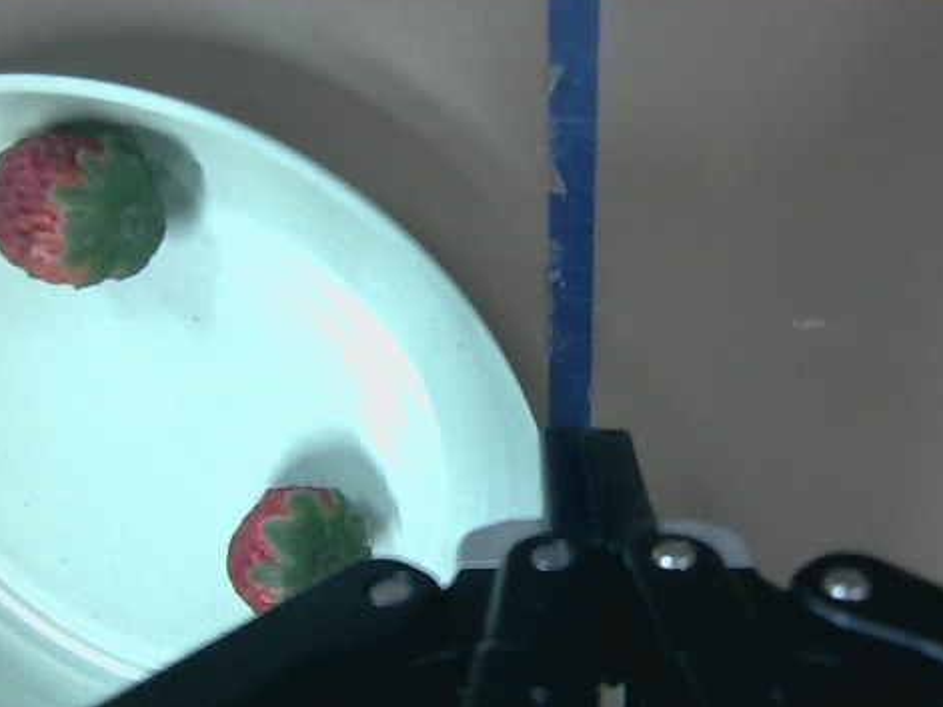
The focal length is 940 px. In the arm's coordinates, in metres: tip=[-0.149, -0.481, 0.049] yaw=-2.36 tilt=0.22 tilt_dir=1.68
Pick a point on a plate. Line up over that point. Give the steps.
Plate: at (71, 445)
Going straight down, the gripper lands at: (609, 355)
Error right in the picture ~ -0.134 m
Error up in the picture ~ -0.031 m
Picture right, in the arm's axes = (cos(yaw), sin(yaw)) = (cos(-2.36), sin(-2.36)) = (-0.710, -0.704)
Picture up, in the arm's axes = (-sin(yaw), cos(yaw)) = (0.704, -0.710)
Move = error right * picture right + error up * picture up = -0.134 * (-0.710, -0.704) + (-0.031) * (0.704, -0.710) = (0.073, 0.116) m
New position = tip + move = (-0.149, -0.481) + (0.073, 0.116) = (-0.076, -0.365) m
Distance to move = sqrt(0.073**2 + 0.116**2) = 0.137 m
Lined up before moving (within 0.02 m)? 0.137 >= 0.02, so no
